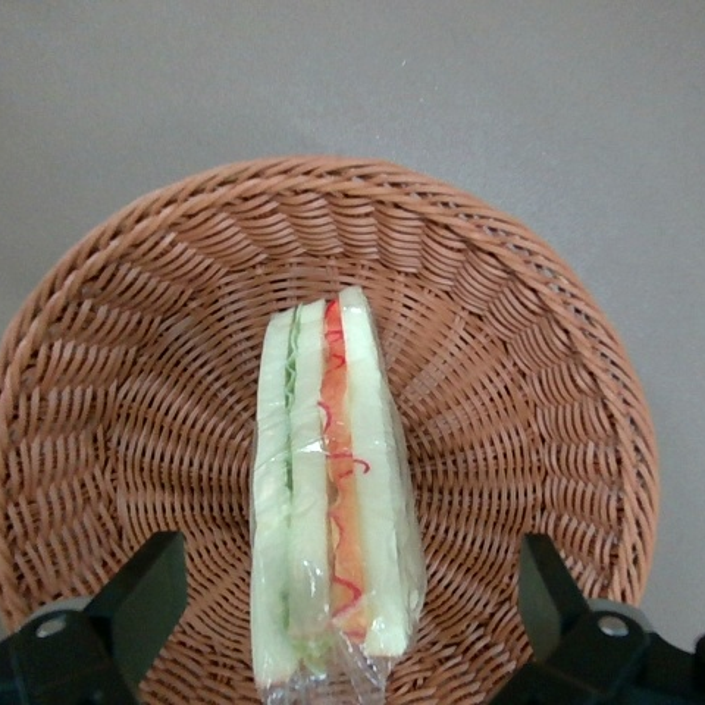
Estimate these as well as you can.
gripper approach offset of the sandwich seen at [329, 486] = 3.2 centimeters
required lateral move for the sandwich seen at [329, 486] = left
the sandwich seen at [329, 486] height off gripper centerline, wrist view = up: 0.4 centimeters
